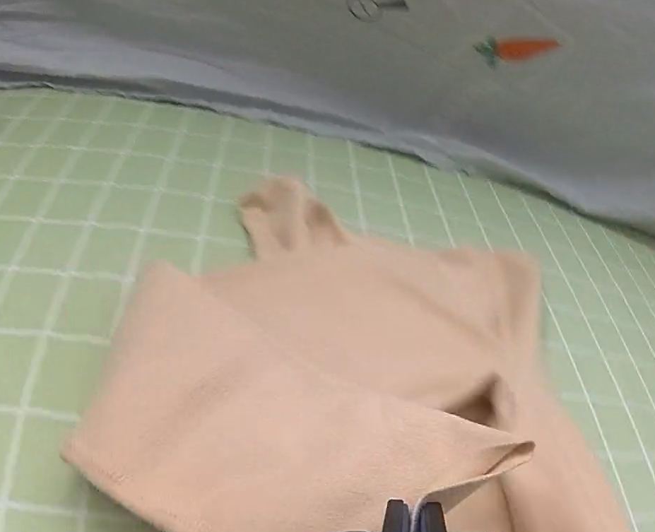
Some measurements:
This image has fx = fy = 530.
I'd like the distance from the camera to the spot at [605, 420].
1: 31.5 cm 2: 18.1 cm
1
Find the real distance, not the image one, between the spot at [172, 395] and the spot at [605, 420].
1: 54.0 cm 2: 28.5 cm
2
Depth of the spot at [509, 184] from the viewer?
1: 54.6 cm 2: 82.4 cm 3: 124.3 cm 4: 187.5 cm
1
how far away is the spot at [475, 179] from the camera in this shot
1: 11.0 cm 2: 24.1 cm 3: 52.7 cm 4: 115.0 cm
3
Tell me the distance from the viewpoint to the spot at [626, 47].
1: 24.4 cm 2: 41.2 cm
2
